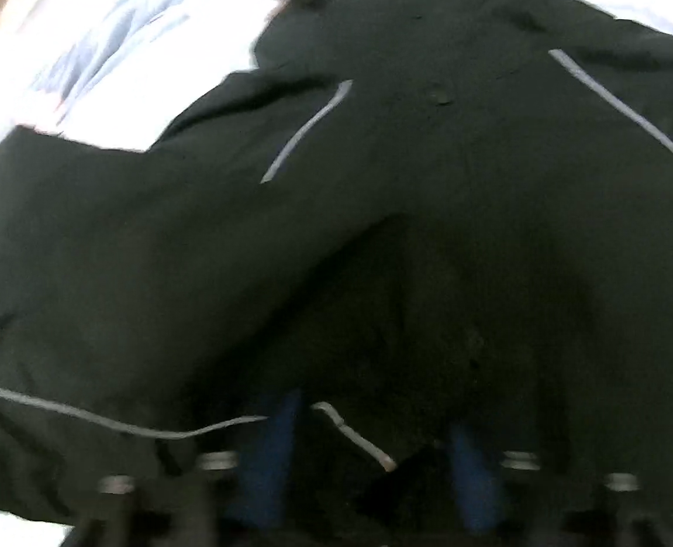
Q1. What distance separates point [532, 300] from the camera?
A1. It's 0.111 m away.

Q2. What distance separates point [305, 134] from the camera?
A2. It's 0.163 m away.

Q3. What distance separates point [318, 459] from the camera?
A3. It's 0.112 m away.

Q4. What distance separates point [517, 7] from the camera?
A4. It's 0.142 m away.

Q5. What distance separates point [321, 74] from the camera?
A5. It's 0.174 m away.

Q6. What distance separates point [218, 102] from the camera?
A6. It's 0.190 m away.

